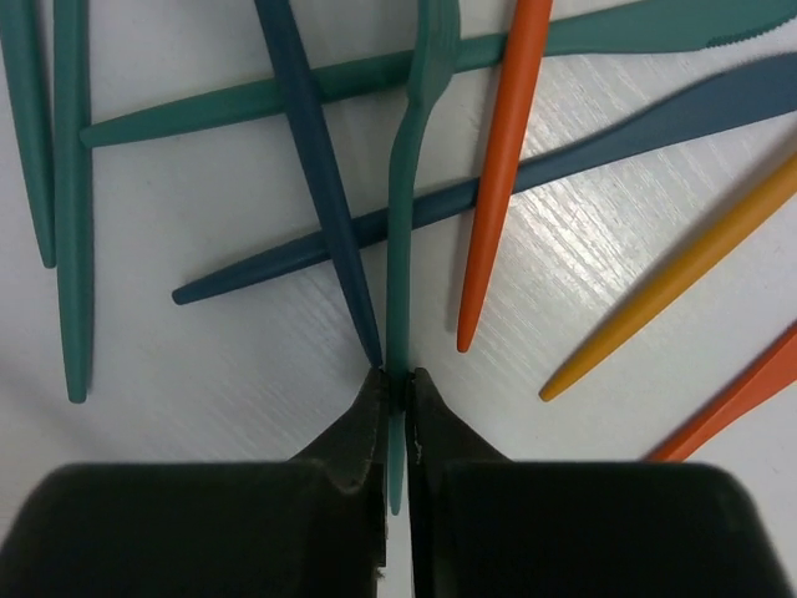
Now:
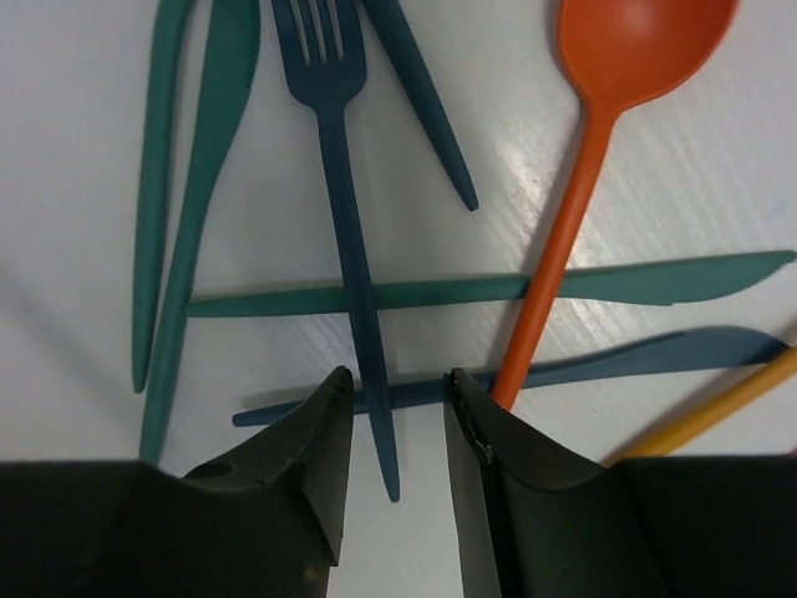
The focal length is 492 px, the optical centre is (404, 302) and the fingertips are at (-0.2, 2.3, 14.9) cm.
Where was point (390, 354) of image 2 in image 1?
[349, 171]
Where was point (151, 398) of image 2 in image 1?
[65, 271]
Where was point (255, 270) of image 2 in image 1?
[165, 72]
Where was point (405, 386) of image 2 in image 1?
[372, 215]
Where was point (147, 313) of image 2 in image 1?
[40, 152]
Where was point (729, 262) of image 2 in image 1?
out of view
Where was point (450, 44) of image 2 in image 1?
out of view
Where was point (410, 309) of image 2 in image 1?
[364, 97]
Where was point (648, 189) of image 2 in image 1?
out of view
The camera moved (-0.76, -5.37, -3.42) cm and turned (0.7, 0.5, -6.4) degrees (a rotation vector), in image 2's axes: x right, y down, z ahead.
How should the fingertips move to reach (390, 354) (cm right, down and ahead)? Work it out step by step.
Match in image 1: (349, 171)
Lens distortion: small
With the camera's turn undone = (349, 171) rotated by (-0.7, -0.5, 6.4) degrees = (359, 172)
Parallax in y = 172 − 354 = -182 px
Pixels from centre = 172 − 302 = -130 px
Depth = (focal length × move down − pixels from centre × move ahead) / parallax = (492 × (-5.37) − (-130) × (-3.42)) / (-182) = (-2642.04 − 444.6) / (-182) = -3086.64 / (-182) = 17.0 cm
Right of the camera = (x − centre x) × depth / focal length = (390 − 404) × 17.0 / 492 = -0.5 cm
Down from the camera = (y − centre y) × depth / focal length = (354 − 302) × 17.0 / 492 = 1.8 cm
From the fingertips = (right, down, depth) − fingertips = (-0.5, 1.8, 17.0) − (-0.2, 2.3, 14.9) = (-0.3, -0.5, 2.1) cm
Is that point where the fingertips would close? no
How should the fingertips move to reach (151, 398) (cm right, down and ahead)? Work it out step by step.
Match in image 1: (65, 271)
Lens distortion: small
With the camera's turn undone = (65, 271) rotated by (-0.7, -0.5, 6.4) degrees = (64, 239)
Parallax in y = 239 − 398 = -159 px
Pixels from centre = 239 − 302 = -63 px
Depth = (focal length × move down − pixels from centre × move ahead) / parallax = (492 × (-5.37) − (-63) × (-3.42)) / (-159) = (-2642.04 − 215.46) / (-159) = -2857.5 / (-159) = 18.0 cm
Right of the camera = (x − centre x) × depth / focal length = (151 − 404) × 18.0 / 492 = -9.3 cm
Down from the camera = (y − centre y) × depth / focal length = (398 − 302) × 18.0 / 492 = 3.5 cm
From the fingertips = (right, down, depth) − fingertips = (-9.3, 3.5, 18.0) − (-0.2, 2.3, 14.9) = (-9.1, 1.2, 3.1) cm
Is that point where the fingertips would close? no
